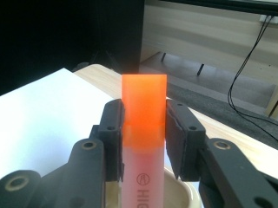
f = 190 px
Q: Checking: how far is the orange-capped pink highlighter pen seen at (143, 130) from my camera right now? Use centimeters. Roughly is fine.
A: About 9 cm.
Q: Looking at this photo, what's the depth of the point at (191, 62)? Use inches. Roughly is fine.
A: About 78 in.
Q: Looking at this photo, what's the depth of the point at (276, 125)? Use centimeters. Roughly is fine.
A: About 128 cm.
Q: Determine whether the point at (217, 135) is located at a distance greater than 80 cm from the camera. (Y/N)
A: N.
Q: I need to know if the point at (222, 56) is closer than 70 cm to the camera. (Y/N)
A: N.
